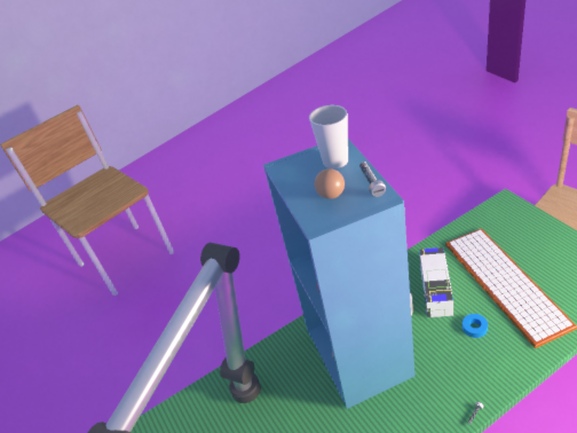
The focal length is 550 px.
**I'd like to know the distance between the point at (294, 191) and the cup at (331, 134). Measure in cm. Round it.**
13

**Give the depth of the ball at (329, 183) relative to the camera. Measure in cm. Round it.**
101

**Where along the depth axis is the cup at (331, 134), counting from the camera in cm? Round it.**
106

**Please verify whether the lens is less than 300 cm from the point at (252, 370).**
Yep

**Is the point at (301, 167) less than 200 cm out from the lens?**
Yep

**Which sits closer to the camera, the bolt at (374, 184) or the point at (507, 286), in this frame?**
bolt at (374, 184)

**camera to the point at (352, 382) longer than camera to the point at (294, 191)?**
Yep

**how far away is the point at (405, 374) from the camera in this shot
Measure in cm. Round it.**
135

